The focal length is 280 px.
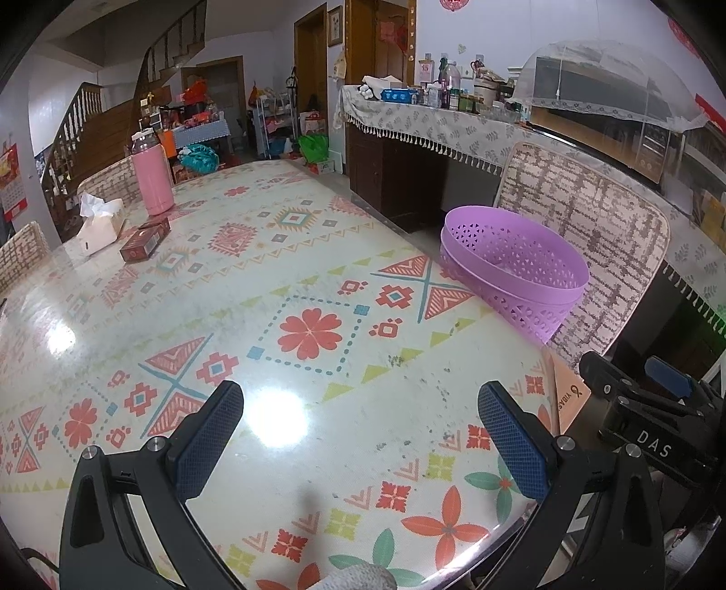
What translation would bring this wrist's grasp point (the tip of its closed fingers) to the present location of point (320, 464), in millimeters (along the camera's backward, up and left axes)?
(-18, -63, 25)

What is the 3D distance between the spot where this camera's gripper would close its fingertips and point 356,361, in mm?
77

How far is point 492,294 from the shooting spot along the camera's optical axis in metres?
0.264

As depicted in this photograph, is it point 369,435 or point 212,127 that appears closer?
point 369,435

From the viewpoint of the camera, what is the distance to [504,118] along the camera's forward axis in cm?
76.3

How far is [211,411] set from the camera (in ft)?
0.263

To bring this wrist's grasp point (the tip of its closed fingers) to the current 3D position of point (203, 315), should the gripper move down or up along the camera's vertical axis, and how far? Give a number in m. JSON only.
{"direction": "up", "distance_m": 0.022}

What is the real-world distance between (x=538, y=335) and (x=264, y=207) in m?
0.441

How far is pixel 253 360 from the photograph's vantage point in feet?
0.674

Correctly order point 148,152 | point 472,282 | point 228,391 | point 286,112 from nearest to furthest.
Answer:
1. point 228,391
2. point 472,282
3. point 148,152
4. point 286,112

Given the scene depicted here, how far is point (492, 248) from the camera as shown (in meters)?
0.426

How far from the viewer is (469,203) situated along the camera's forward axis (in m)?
1.655

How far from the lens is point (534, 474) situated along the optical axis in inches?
2.27

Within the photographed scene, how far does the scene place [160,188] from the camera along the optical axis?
0.421 metres

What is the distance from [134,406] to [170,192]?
1.577 ft

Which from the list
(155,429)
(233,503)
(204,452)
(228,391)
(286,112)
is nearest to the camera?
(204,452)

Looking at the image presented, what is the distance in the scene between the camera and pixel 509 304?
260 millimetres

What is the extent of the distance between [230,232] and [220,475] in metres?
0.324

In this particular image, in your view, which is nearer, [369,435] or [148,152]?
[369,435]

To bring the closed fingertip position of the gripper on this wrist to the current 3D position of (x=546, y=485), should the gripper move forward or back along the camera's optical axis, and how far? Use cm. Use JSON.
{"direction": "back", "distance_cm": 8.0}

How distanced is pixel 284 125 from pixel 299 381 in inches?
161.50

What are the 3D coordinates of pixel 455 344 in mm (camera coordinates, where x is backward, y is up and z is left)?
(-217, -34, -77)

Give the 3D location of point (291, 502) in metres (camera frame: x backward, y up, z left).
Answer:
(-0.128, -0.116, 0.041)

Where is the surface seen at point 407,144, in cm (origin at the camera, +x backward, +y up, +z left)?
(-140.2, 90.7, -26.4)

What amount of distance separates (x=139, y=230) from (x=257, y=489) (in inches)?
17.54

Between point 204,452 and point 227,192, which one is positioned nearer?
point 204,452

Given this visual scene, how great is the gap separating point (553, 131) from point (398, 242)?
2.710 ft
